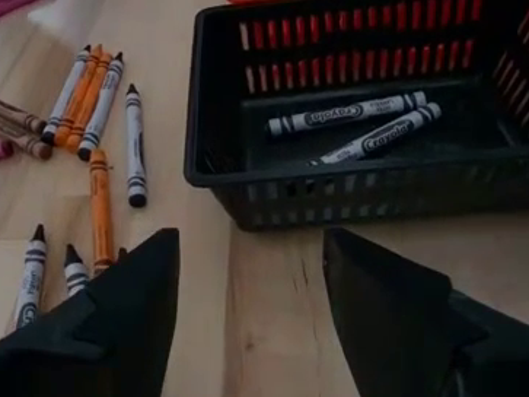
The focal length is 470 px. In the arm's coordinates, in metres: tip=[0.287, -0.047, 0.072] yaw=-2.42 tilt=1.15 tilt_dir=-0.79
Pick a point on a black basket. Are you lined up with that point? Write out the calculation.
Black basket: pixel (375, 196)
Going straight down, the gripper lands at: (279, 386)
Error right in the image ≈ 0.043 m
Error up in the image ≈ 0.054 m
Image right, in the arm's axes = (cos(yaw), sin(yaw)) = (cos(-2.42), sin(-2.42)) = (-0.751, -0.661)
Image up, in the arm's axes = (-sin(yaw), cos(yaw)) = (0.661, -0.751)
Move = error right × image right + error up × image up = 0.043 × (-0.751, -0.661) + 0.054 × (0.661, -0.751) = (0.003, -0.069) m
Goal = tip + move = (0.287, -0.047) + (0.003, -0.069) = (0.290, -0.116) m
Length of the move = √(0.003² + (-0.069)²) = 0.069 m
Lined up (within 0.02 m)? 0.069 ≥ 0.02, so no
